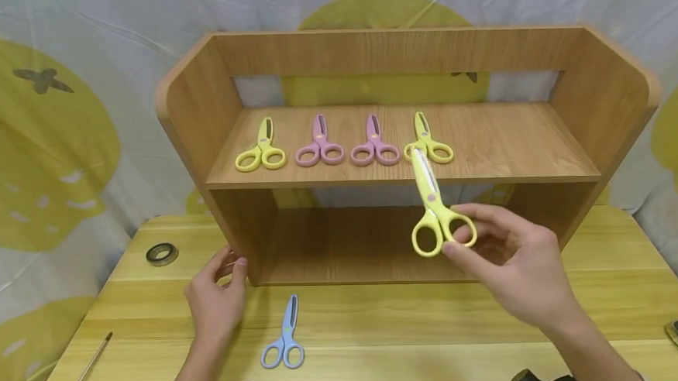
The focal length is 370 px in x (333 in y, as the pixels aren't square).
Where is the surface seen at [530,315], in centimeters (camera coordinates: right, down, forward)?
(16.6, 12.0, 29.2)

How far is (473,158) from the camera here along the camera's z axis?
0.461 m

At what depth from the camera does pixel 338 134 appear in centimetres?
52.0

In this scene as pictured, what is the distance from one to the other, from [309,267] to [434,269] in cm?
22.1

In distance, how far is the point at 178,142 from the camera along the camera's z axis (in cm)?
42.0

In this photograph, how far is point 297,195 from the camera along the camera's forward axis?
760 mm

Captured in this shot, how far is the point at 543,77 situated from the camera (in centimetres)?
53.7

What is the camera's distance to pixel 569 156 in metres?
0.445

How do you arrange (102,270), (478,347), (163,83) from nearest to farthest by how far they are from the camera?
(163,83) → (478,347) → (102,270)

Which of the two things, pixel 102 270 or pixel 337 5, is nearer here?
pixel 337 5

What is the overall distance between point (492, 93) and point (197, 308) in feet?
1.840

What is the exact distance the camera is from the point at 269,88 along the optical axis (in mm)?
607

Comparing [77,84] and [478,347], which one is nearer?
[478,347]

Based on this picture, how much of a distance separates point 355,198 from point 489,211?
424 mm

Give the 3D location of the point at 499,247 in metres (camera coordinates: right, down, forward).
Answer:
(0.169, 0.066, 0.364)

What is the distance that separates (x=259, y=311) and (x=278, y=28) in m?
0.469

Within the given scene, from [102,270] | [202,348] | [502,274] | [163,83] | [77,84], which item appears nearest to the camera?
[502,274]

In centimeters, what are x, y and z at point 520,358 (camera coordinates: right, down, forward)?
(27.3, 28.0, 50.1)

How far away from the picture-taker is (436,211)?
1.166 ft

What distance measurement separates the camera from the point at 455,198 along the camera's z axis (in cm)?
72.2

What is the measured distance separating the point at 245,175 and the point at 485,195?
47.2 centimetres

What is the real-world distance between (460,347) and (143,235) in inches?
25.28

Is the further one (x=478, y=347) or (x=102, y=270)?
(x=102, y=270)
